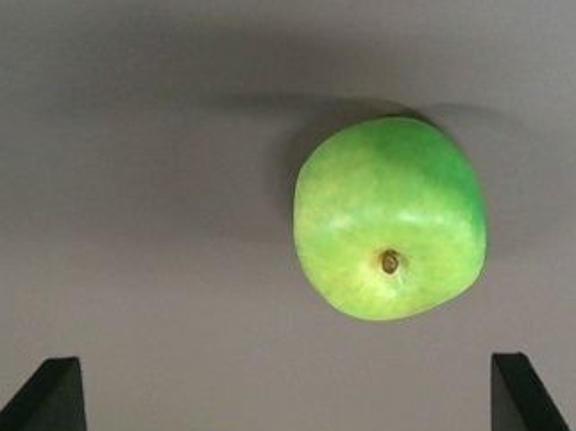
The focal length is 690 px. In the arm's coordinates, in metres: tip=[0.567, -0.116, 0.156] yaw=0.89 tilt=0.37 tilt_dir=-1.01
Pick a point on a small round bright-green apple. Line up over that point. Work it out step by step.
Small round bright-green apple: pixel (387, 197)
Where the gripper would land: (348, 88)
Error right in the image ≈ 0.020 m
Error up in the image ≈ -0.017 m
Image right, in the arm's axes = (cos(yaw), sin(yaw)) = (cos(0.89), sin(0.89)) = (0.629, 0.777)
Image up, in the arm's axes = (-sin(yaw), cos(yaw)) = (-0.777, 0.629)
Move = error right × image right + error up × image up = 0.020 × (0.629, 0.777) + (-0.017) × (-0.777, 0.629) = (0.026, 0.005) m
New position = tip + move = (0.567, -0.116) + (0.026, 0.005) = (0.593, -0.111) m
Length of the move = √(0.026² + 0.005²) = 0.026 m
Lined up already (within 0.02 m)? 0.026 ≥ 0.02, so no
